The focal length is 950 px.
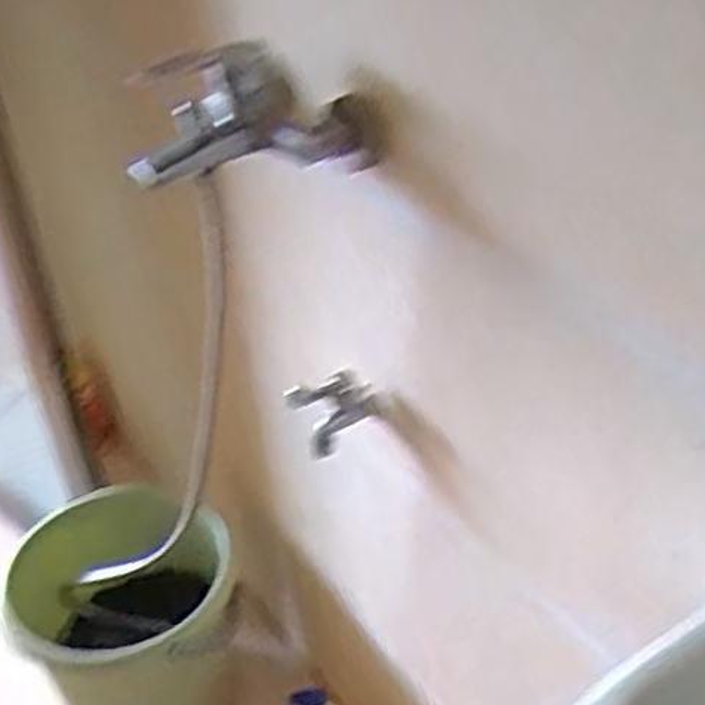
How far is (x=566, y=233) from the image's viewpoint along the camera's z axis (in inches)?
28.00

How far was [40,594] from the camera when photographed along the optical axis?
4.335 ft

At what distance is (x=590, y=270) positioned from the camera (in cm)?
70.4

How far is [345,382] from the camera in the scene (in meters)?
0.931

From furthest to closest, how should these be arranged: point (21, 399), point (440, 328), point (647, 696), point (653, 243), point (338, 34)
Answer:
point (21, 399) → point (338, 34) → point (440, 328) → point (653, 243) → point (647, 696)

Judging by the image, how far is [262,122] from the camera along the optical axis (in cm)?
81.8

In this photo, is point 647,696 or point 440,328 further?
point 440,328

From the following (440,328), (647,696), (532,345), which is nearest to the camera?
(647,696)

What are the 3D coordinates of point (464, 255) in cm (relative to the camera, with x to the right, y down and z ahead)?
(9.4, -8.1, 81.5)

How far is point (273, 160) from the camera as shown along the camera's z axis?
0.790 metres

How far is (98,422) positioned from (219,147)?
1304mm

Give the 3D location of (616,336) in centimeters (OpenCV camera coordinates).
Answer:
(19.1, -1.1, 70.4)

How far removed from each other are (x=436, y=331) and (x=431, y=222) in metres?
0.126

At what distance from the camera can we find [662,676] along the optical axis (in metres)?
0.501

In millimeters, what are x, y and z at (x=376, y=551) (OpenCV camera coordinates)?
(29, 234, 1111)

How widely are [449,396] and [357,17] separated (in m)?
0.453

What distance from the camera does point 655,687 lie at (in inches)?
19.53

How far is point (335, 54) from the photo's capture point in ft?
3.634

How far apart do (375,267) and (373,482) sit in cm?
32.0

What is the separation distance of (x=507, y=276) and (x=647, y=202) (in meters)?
0.177

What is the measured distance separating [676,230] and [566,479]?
261 mm

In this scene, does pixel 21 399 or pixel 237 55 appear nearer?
pixel 237 55

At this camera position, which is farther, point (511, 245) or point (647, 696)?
point (511, 245)
